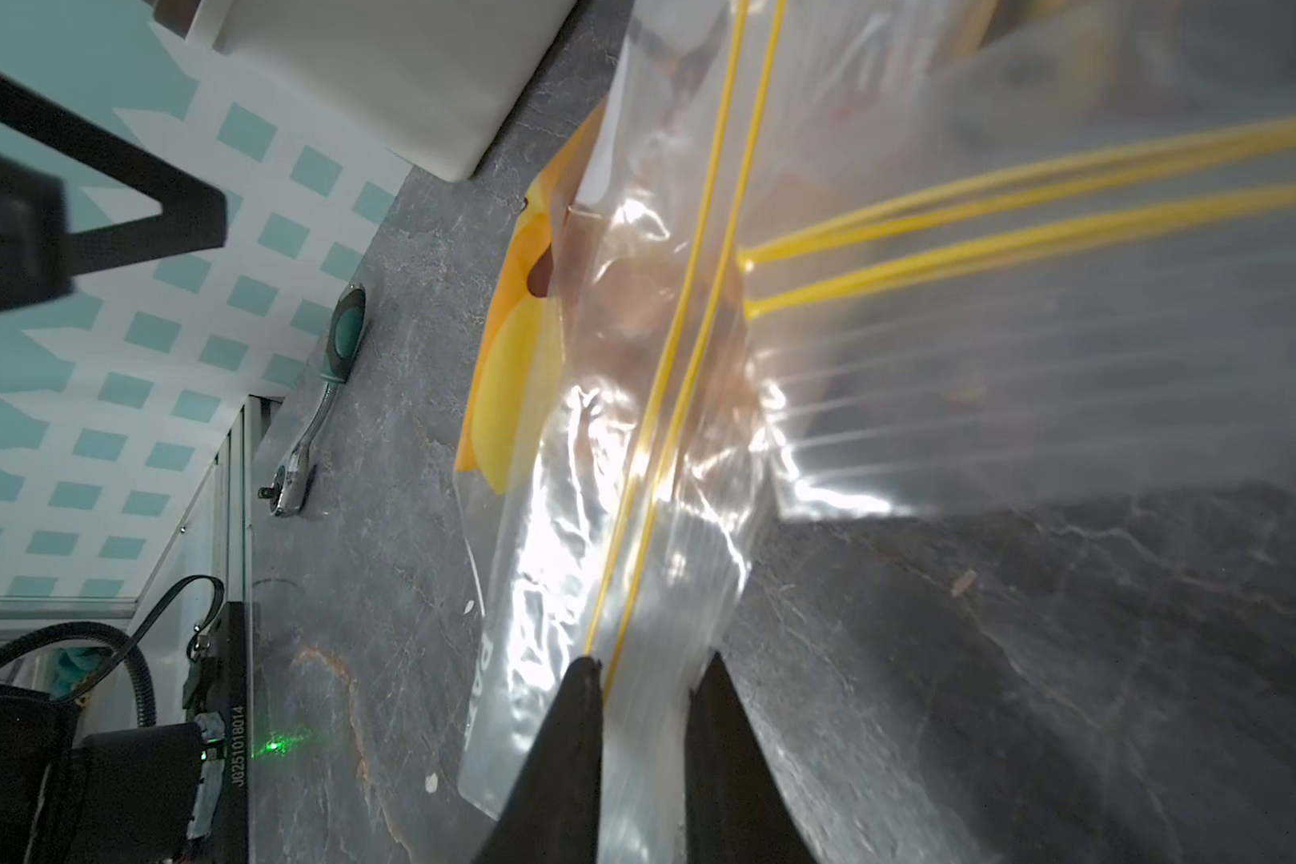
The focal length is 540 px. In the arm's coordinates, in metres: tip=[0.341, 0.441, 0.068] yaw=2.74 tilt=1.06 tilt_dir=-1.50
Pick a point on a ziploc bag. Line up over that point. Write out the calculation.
Ziploc bag: at (1190, 289)
Where the gripper would land: (775, 688)
Error right in the picture: about 0.095 m
Error up in the picture: about 0.066 m
Picture right, in the arm's axes = (cos(yaw), sin(yaw)) = (cos(2.74), sin(2.74)) = (-0.920, 0.391)
Picture up, in the arm's axes = (-sin(yaw), cos(yaw)) = (-0.391, -0.920)
Move = error right * picture right + error up * picture up = 0.095 * (-0.920, 0.391) + 0.066 * (-0.391, -0.920) = (-0.113, -0.024) m
New position = tip + move = (0.341, 0.441) + (-0.113, -0.024) = (0.228, 0.417) m
Distance to move = sqrt((-0.113)^2 + (-0.024)^2) = 0.116 m
Lined up before moving (within 0.02 m)? 0.116 >= 0.02, so no
